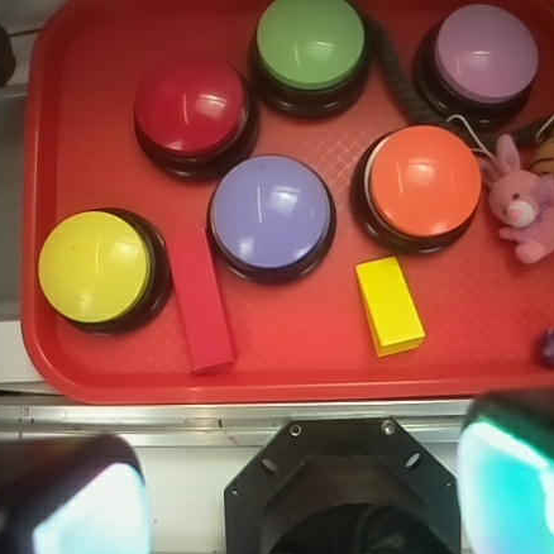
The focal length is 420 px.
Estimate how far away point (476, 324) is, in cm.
31.1
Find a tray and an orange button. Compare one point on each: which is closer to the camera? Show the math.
Tray: at (304, 344), depth ≈ 31.3 cm
Orange button: at (424, 182), depth ≈ 27.1 cm
Depths: 27.1 < 31.3
Answer: orange button
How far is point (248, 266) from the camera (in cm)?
28.0
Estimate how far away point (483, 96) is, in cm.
27.9
